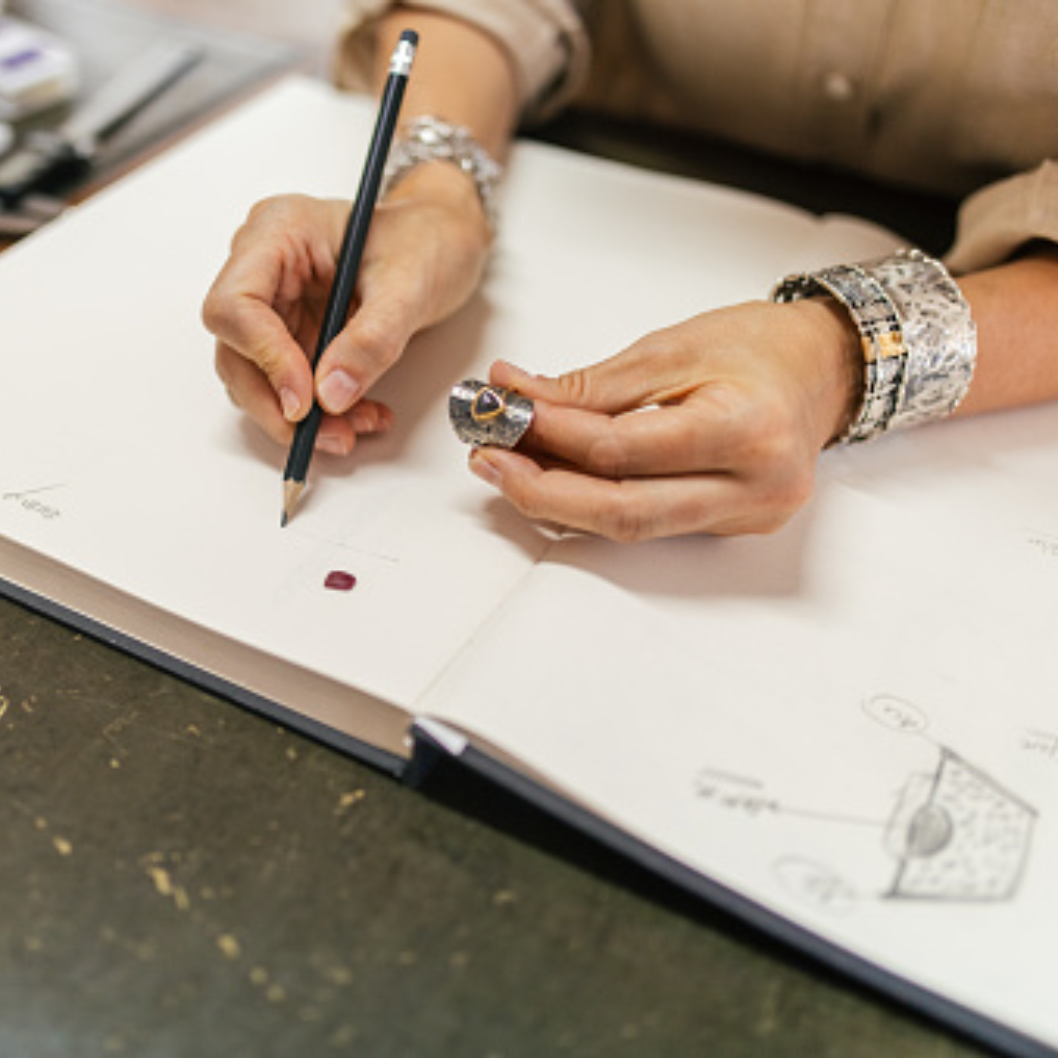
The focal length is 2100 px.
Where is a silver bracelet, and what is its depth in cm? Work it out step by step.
Position in the image: (900, 338)
Edge pixels: (866, 263), (937, 416)
Span in the image = sqrt((937 - 866)**2 + (416 - 263)**2) = 169 px
Physical span ~ 5.8 cm
Distance = focal length * physical span / span in the image = 2100 * 5.8 / 169 = 72.1 cm
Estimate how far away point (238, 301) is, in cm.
70.0
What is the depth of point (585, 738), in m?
0.616
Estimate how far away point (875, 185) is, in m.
0.927
